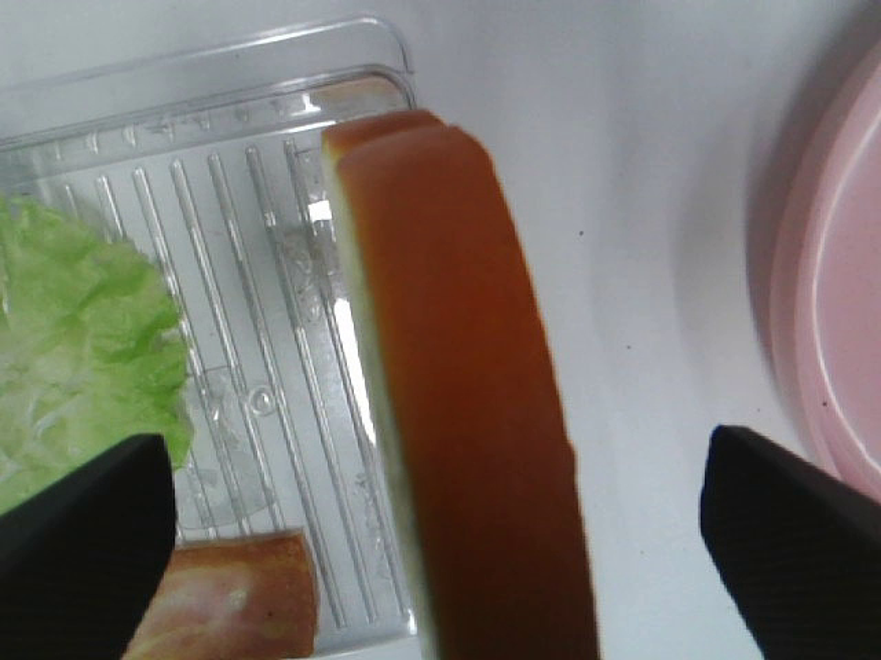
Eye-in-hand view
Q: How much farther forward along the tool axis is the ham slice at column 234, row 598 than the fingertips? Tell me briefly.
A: 7.6cm ahead.
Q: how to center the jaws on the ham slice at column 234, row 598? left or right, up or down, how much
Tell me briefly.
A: About 6.6cm to the left and 10.0cm down.
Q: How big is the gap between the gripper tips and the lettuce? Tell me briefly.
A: roughly 12.9cm
